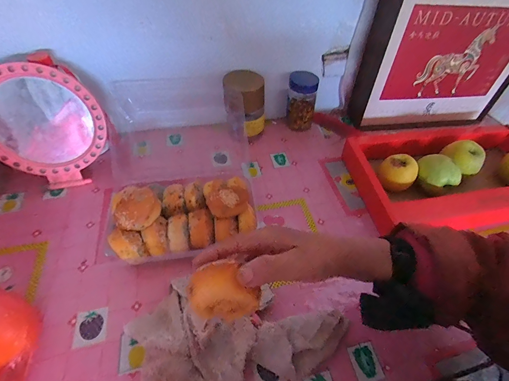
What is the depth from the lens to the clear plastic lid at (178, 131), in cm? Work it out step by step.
Edges: (111, 139), (247, 139)
True size across the line of sight ≈ 26.7 cm
Size in pixels = 247 - 111 = 136 px
Focal length ≈ 280 px
Distance from the camera = focal length × true size / size in pixels = 280 × 26.7 / 136 = 55.0 cm
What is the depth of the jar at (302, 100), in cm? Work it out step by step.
Edges: (305, 70), (299, 131)
True size across the line of sight ≈ 14.0 cm
Size in pixels = √((305 - 299)² + (131 - 70)²) = 61 px
Distance from the camera = focal length × true size / size in pixels = 280 × 14.0 / 61 = 64.3 cm
